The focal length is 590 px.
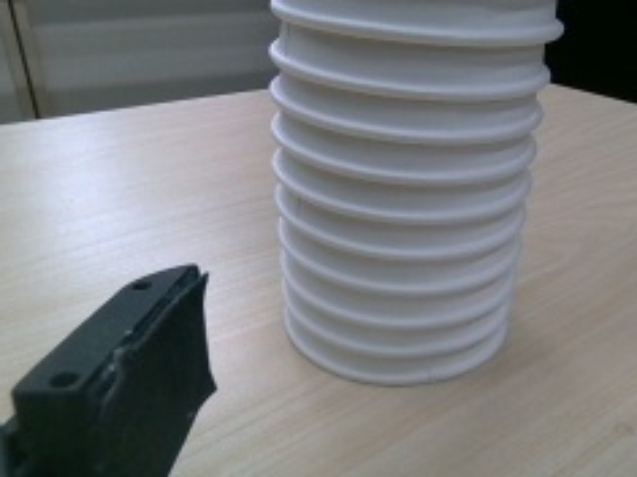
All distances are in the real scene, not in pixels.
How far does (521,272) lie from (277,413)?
0.136 meters

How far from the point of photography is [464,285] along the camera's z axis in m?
0.184

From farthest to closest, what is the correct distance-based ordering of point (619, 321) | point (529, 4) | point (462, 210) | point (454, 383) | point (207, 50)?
point (207, 50)
point (619, 321)
point (454, 383)
point (462, 210)
point (529, 4)

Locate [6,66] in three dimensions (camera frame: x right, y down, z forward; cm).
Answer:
(-72.3, -40.1, 145.3)

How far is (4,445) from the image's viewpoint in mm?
66

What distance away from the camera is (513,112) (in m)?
0.166

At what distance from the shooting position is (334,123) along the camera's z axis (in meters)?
0.163

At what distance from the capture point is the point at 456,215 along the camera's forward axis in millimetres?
171

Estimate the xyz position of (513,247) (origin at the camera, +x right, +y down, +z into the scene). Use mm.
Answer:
(66, 3, 195)

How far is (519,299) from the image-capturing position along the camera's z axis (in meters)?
0.243

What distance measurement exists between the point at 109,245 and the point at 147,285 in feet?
0.679

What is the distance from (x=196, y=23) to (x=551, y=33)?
1640 millimetres

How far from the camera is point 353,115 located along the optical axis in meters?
0.162

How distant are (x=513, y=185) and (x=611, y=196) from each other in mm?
197

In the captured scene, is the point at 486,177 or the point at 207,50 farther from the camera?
the point at 207,50

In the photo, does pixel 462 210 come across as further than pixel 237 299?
No

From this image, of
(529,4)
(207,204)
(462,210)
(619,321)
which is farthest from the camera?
(207,204)

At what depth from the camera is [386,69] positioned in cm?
15.3

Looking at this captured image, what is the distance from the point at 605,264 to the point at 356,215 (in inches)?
6.25

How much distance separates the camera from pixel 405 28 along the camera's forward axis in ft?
0.474

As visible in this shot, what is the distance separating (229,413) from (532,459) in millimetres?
94

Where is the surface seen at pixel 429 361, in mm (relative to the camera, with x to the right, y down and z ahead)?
(37, 41, 193)
